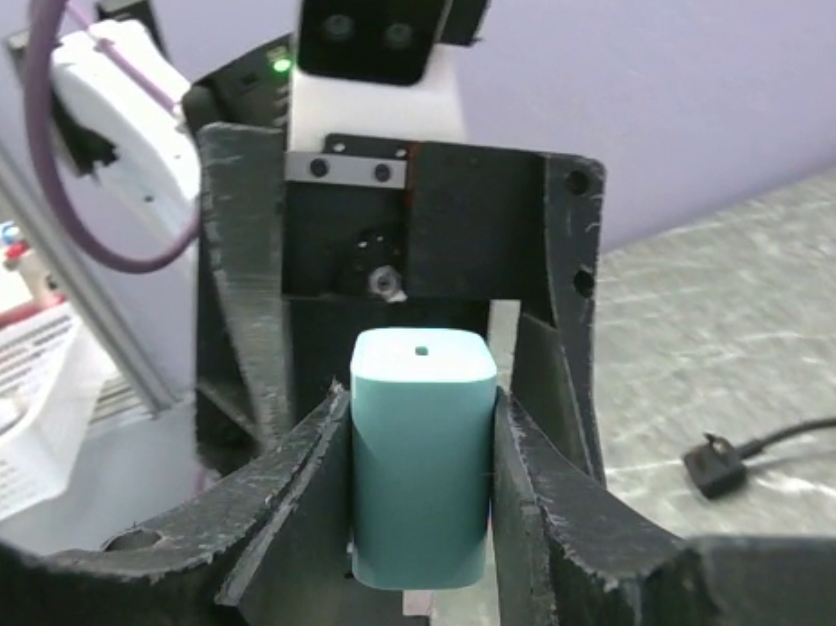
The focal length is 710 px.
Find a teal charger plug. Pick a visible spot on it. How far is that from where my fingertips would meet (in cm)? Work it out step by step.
Where the fingertips would meet: at (421, 411), depth ~ 14.9 cm
Teal charger plug: at (423, 385), depth ~ 12.5 cm
Ahead = object depth - fingertip depth = 12.5 - 14.9 = -2.4 cm
Right of the fingertips ~ 0.1 cm
Down from the fingertips ~ -0.8 cm
Distance = sqrt(ahead**2 + right**2 + down**2) = sqrt((-2.4)**2 + 0.1**2 + (-0.8)**2) = 2.5 cm
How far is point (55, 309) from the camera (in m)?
0.98
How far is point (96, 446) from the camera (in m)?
0.83
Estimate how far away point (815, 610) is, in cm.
3.2
